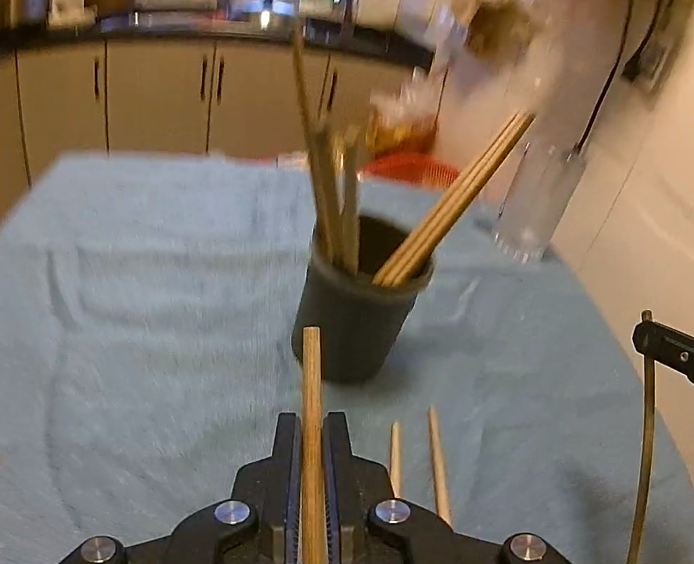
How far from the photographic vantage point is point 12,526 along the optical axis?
162mm

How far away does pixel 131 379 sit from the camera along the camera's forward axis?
0.880 ft

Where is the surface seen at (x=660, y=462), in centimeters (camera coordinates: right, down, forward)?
(31.2, 16.7, 31.6)

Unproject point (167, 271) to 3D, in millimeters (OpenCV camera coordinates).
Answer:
(-158, -11, 362)

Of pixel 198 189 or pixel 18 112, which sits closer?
pixel 198 189

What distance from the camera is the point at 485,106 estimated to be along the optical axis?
1009 mm

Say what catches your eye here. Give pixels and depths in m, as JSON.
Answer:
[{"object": "dark holder", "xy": [357, 322], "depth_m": 0.272}, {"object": "blue cloth", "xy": [103, 338], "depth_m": 0.288}, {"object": "light wooden chopstick", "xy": [313, 513], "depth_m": 0.110}]

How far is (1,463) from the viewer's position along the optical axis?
7.36 inches

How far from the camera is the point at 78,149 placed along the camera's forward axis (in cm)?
130.2

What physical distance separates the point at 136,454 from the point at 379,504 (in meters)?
0.21

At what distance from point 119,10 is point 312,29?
0.77 m

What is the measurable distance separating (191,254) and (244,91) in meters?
1.12

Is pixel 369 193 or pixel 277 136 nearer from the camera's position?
pixel 369 193

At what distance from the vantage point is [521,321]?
430 mm

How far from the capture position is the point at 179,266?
1.217 ft

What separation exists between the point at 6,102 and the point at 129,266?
1.30 m

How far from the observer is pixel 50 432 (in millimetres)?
217

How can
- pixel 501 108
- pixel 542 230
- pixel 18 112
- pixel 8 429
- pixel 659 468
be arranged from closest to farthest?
1. pixel 8 429
2. pixel 659 468
3. pixel 542 230
4. pixel 501 108
5. pixel 18 112
